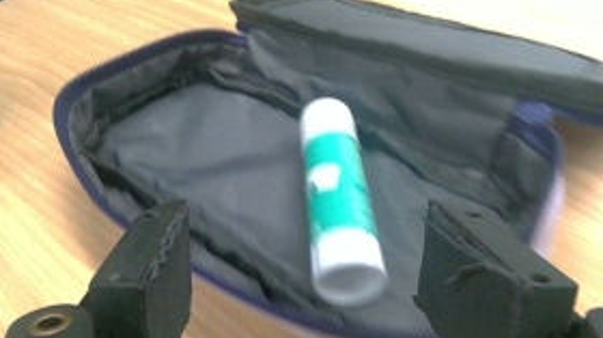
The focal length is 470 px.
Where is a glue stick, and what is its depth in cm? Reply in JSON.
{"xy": [341, 201], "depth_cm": 17.2}
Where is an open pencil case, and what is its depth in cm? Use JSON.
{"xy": [164, 145], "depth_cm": 24.4}
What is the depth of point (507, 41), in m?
0.25
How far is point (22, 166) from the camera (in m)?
0.26
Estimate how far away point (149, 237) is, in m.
0.09
